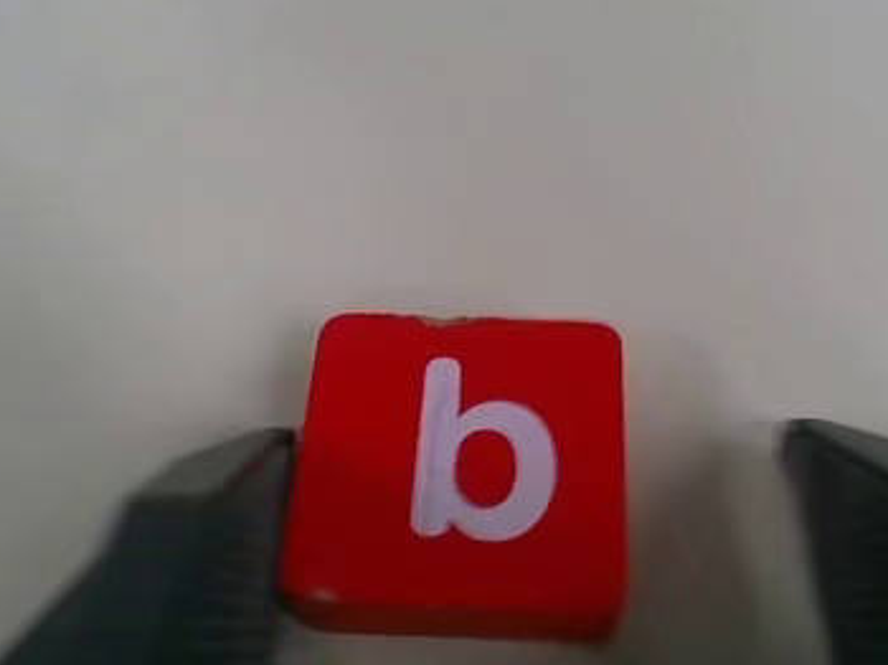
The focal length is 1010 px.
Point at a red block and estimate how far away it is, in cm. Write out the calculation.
Location: (460, 480)
Edges: (298, 470), (623, 483)
Size in pixels = √((623 − 298)² + (483 − 470)²) = 325 px
Physical size ≈ 3.2 cm
Depth = focal length × physical size / size in pixels = 1010 × 3.2 / 325 = 9.9 cm
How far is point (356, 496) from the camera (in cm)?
9.7
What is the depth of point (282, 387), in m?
0.12
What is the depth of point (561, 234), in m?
0.12
